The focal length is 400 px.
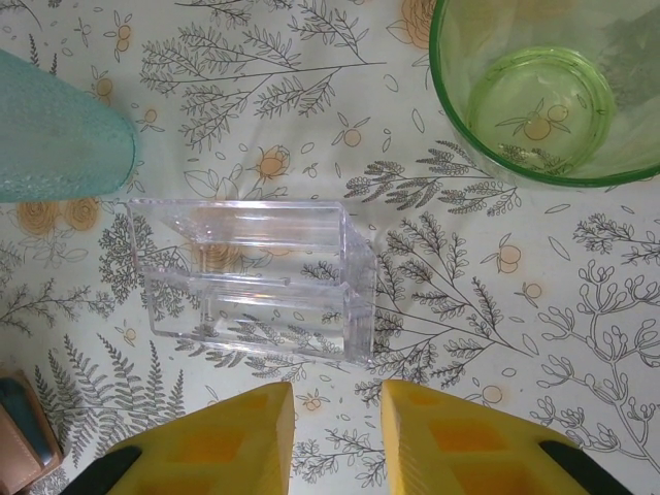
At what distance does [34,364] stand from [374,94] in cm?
29.9

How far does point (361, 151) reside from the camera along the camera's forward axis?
0.214 m

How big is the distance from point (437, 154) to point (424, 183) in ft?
0.052

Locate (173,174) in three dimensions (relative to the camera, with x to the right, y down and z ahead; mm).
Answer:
(-98, -45, 248)

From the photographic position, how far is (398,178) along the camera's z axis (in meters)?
0.208

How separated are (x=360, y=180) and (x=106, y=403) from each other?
0.225m

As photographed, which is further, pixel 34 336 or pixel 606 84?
pixel 34 336

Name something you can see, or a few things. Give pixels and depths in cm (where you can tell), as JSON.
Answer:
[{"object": "green glass", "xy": [547, 88]}, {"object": "card holder", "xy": [20, 442], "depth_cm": 26.5}, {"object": "clear plastic box", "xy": [257, 278]}]

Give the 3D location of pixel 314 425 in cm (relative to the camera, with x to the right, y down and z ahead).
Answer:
(-1.1, 10.0, 22.6)

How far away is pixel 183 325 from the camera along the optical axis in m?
0.249

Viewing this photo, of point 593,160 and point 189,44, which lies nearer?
point 593,160

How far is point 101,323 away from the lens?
0.268 metres

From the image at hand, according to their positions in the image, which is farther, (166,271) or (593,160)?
(166,271)

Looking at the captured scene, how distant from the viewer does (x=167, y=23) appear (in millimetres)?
246

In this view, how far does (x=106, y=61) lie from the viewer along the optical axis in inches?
10.26

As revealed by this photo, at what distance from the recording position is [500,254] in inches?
7.69

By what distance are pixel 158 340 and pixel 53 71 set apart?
0.652ft

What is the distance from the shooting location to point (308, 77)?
0.221 meters
